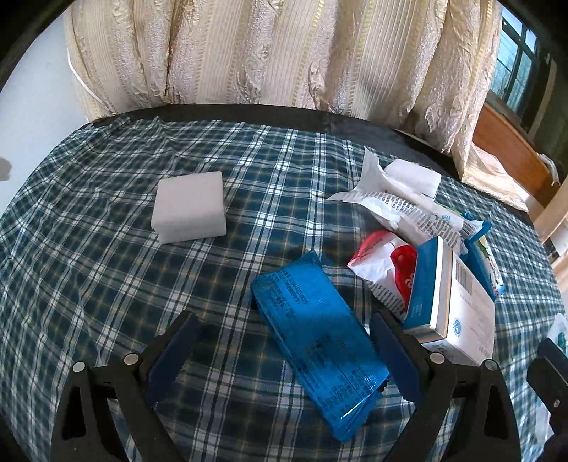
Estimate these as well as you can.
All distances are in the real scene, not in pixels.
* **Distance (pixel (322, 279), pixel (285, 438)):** 3.5 inches
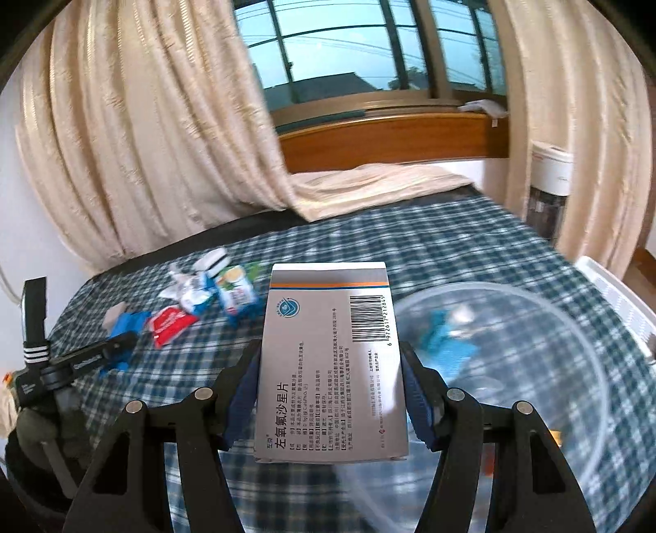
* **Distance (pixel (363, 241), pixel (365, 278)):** 9.8 inches
